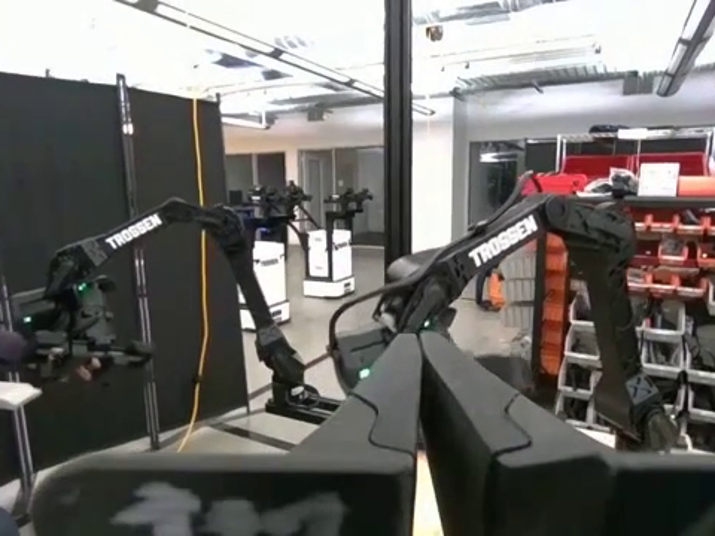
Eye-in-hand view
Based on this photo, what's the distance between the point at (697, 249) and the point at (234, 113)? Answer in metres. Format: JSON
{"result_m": 4.44}
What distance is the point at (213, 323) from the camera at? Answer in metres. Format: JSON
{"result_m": 2.58}
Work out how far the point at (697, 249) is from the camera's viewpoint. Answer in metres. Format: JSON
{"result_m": 1.89}
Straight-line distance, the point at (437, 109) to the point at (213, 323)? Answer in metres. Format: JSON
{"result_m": 3.57}
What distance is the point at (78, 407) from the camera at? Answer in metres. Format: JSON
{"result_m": 2.18}
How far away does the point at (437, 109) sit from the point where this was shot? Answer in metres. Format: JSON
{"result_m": 5.09}
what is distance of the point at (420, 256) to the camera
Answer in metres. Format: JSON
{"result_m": 0.54}
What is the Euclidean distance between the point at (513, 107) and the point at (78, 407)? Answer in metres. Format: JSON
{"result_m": 4.50}
